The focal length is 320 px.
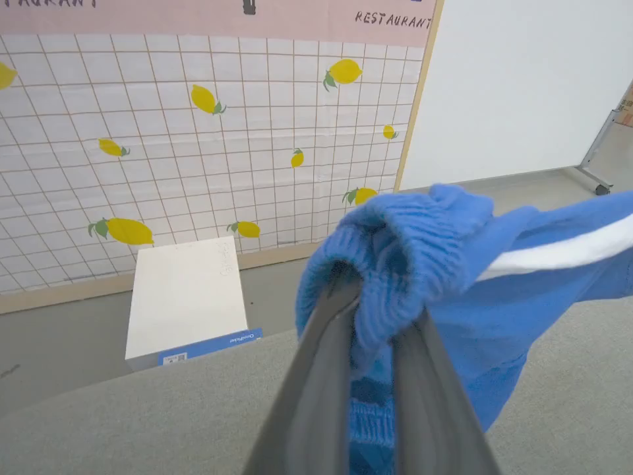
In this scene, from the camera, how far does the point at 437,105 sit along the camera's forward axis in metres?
0.993

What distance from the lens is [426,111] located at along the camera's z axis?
99.4 cm

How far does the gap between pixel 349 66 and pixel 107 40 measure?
42.9 centimetres

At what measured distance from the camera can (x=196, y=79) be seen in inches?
24.15

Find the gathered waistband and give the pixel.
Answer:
[411,245]

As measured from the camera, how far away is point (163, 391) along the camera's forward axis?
39.6 centimetres

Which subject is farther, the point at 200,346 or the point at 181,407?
the point at 200,346

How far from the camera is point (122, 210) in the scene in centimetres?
75.7

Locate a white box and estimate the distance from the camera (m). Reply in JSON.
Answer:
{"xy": [186, 297], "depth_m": 0.751}

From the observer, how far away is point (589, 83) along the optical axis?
1.096 metres

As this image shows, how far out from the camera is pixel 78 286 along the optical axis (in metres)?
0.867

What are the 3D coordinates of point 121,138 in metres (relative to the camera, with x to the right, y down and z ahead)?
(-0.370, -0.191, 0.649)

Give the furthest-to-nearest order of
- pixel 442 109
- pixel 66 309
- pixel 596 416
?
1. pixel 442 109
2. pixel 66 309
3. pixel 596 416

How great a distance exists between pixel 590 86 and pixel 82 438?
1713 millimetres

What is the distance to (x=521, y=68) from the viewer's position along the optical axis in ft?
3.201

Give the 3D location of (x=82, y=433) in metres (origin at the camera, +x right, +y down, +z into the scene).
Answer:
(-0.245, 0.206, 0.363)

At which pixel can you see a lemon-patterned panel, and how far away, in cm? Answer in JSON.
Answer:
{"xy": [167, 132], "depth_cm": 66.6}

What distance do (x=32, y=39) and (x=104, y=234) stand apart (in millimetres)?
405

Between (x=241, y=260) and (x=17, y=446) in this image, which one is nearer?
(x=17, y=446)

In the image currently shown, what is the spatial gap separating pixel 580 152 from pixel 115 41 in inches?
70.11
